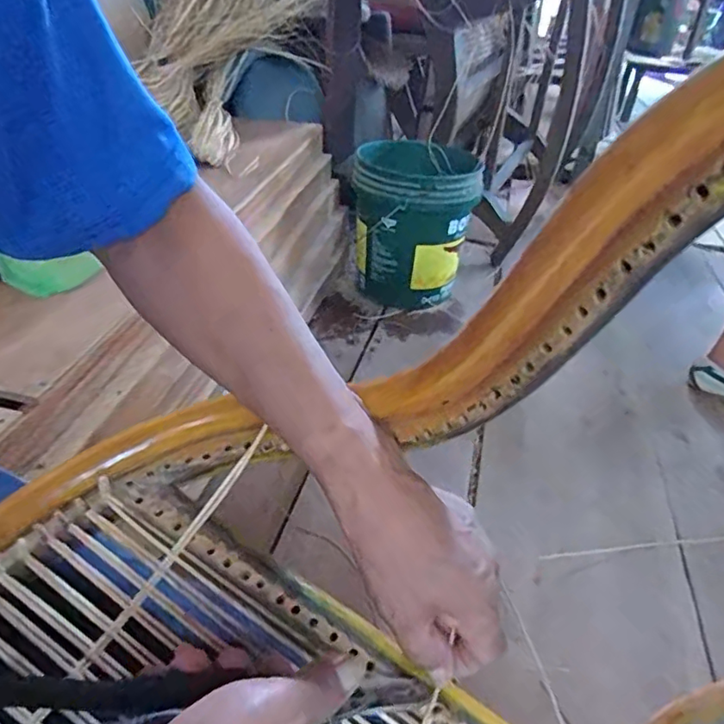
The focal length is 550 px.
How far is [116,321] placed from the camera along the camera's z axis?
2.238ft

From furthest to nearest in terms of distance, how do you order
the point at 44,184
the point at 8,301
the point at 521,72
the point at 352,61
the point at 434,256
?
the point at 521,72
the point at 352,61
the point at 434,256
the point at 8,301
the point at 44,184

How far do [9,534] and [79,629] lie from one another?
7.3cm

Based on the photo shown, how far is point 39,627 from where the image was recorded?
0.297 meters

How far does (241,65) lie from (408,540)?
137.2cm

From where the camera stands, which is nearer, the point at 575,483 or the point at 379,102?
the point at 575,483

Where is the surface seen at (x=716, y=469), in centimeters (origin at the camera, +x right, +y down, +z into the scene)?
(62.6, 18.9, 97.2)

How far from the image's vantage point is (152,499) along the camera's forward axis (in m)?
0.350

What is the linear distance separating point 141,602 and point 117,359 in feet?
1.377

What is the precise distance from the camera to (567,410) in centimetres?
106.9

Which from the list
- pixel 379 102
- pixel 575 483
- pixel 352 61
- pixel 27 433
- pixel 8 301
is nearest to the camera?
pixel 27 433

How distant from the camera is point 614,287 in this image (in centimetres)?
22.9

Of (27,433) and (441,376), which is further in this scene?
(27,433)

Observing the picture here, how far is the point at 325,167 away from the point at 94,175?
4.066ft

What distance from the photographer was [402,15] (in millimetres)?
1935

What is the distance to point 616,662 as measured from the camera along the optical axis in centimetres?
71.8

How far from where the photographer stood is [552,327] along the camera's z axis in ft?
0.829

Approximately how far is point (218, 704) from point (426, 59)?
212.2cm

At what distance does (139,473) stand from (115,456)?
2.1 cm

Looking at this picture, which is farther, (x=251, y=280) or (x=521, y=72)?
(x=521, y=72)

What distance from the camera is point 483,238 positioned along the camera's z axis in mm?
1662

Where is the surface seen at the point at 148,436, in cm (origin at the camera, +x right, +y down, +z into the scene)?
(-14.5, 5.1, 37.4)

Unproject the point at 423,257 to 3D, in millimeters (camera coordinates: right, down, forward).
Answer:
(141, -240, 1261)
